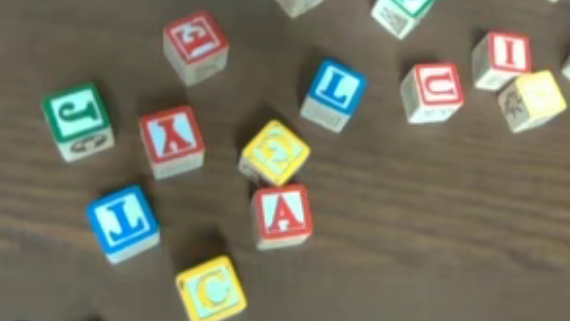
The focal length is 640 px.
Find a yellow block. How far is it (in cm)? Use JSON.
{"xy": [275, 154], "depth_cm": 37.4}
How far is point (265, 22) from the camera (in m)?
0.44
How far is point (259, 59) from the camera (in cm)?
42.5
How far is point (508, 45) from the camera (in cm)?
44.2
